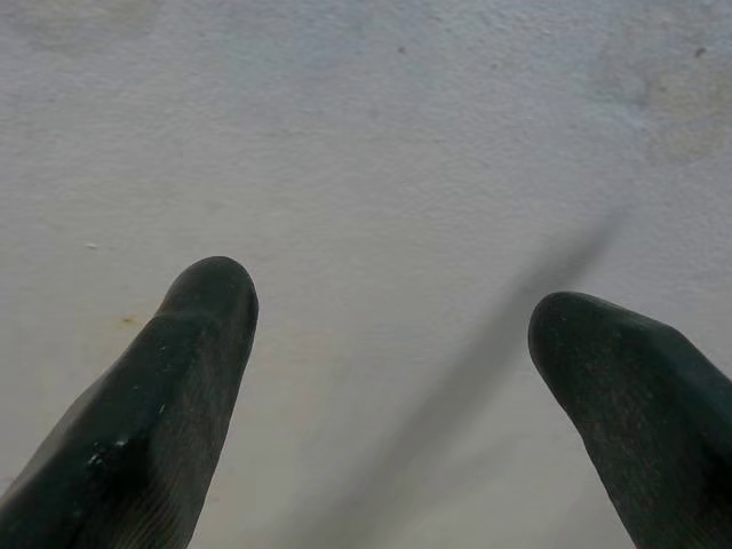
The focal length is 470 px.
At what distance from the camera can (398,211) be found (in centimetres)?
24.6

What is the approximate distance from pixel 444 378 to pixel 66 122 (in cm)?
26.6

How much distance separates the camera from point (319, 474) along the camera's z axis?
408 mm

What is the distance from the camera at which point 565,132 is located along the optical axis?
0.222 metres

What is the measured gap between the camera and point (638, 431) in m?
0.071

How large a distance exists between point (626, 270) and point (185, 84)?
0.833 ft

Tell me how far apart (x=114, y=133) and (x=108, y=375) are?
19.1 cm

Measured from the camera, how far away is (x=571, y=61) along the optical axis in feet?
0.665

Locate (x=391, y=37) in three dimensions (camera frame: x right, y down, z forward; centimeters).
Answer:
(0.9, -9.9, 19.5)

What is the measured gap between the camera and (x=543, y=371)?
101 millimetres

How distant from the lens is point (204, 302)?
0.080 m

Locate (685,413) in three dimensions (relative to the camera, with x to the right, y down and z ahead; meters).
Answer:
(0.042, 0.019, 0.063)

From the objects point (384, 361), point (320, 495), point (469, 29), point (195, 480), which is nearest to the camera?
point (195, 480)

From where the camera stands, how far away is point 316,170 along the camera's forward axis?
0.231m

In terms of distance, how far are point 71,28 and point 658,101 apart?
256mm

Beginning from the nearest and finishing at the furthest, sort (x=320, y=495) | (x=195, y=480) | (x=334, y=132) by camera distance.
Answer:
1. (x=195, y=480)
2. (x=334, y=132)
3. (x=320, y=495)

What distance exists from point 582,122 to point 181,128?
188mm

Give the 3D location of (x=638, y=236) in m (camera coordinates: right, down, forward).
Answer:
(0.148, -0.020, 0.258)

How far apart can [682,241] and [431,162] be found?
152 millimetres

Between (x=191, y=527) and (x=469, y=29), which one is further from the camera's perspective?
(x=469, y=29)

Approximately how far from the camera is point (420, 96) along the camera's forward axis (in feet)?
0.690

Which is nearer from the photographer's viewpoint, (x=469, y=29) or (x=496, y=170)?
(x=469, y=29)

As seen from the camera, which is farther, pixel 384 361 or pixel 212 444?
pixel 384 361
